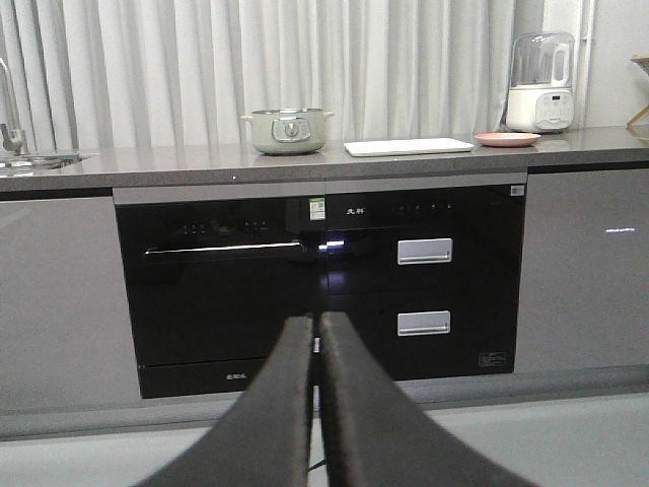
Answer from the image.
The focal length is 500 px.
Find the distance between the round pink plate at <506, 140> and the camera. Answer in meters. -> 1.535 m
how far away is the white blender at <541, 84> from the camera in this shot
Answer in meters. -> 1.827 m
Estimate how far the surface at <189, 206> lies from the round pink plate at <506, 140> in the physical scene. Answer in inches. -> 38.2 in
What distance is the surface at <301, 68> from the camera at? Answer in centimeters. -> 194.8 cm
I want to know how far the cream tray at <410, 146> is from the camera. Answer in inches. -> 64.0 in
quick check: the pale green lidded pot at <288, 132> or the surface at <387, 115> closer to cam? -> the pale green lidded pot at <288, 132>
